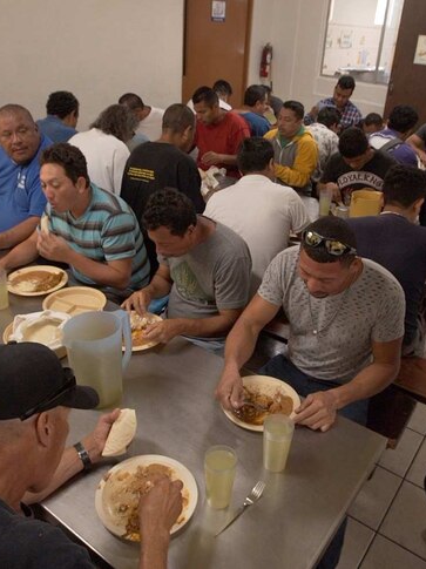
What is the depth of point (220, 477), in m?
1.322
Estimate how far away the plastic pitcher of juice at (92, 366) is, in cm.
165.0
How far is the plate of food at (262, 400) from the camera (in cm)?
170.6
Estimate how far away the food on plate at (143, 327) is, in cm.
214.0
